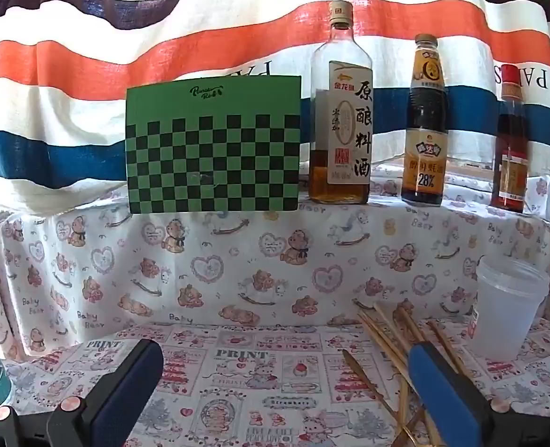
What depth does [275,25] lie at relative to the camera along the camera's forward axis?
344 mm

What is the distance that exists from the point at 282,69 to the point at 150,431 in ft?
1.377

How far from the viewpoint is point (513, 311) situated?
21.4cm

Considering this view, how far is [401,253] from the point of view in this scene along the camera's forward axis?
0.318 metres

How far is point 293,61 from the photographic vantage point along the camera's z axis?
0.340 meters

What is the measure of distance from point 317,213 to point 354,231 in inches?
1.81

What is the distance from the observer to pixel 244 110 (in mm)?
255

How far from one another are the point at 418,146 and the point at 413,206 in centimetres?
8.0

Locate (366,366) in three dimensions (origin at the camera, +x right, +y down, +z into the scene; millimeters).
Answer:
(92, 142, 255)

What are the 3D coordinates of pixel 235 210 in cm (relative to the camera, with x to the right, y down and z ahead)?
(-3.8, -1.3, 28.2)

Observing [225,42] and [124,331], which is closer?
[124,331]

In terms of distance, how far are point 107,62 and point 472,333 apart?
0.583 meters

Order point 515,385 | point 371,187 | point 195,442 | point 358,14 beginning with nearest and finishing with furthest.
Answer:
1. point 195,442
2. point 515,385
3. point 358,14
4. point 371,187

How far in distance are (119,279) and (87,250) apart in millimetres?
56

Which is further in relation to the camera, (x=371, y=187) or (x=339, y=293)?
(x=371, y=187)

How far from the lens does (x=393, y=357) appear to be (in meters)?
0.247

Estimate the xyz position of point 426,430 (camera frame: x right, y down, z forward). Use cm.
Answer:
(12.1, 16.0, 16.2)

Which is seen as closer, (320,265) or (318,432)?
(318,432)

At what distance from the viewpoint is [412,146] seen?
1.119ft

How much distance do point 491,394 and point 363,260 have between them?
0.209 meters

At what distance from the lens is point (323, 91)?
0.291m

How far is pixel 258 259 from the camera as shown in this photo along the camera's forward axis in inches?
12.13

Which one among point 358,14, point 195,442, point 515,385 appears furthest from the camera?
point 358,14
